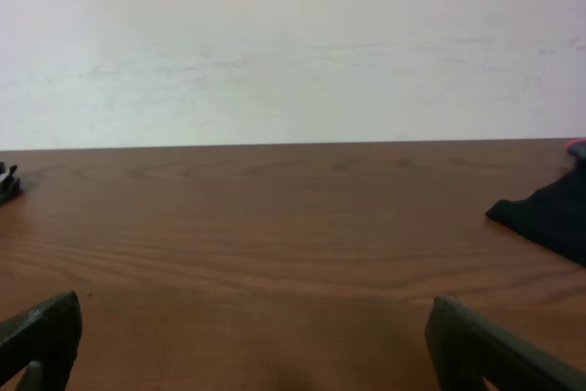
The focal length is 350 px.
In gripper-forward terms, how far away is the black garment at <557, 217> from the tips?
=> Around 25.0 centimeters.
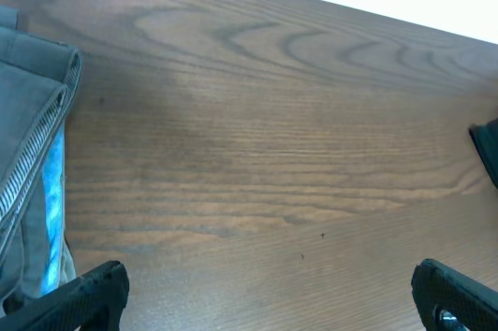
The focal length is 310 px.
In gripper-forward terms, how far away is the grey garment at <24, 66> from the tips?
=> Around 16.6 centimeters.
